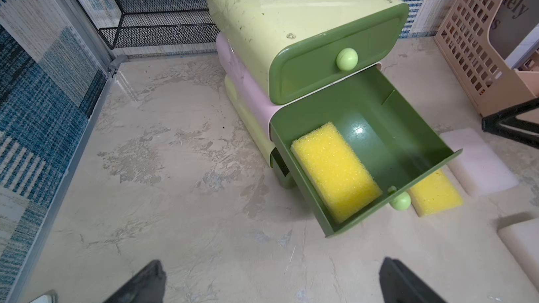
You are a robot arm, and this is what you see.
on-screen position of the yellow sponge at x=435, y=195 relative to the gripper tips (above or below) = above
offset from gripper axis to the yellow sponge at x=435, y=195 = 24.8 cm to the right, 13.1 cm down
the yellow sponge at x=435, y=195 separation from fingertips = 35.2 cm
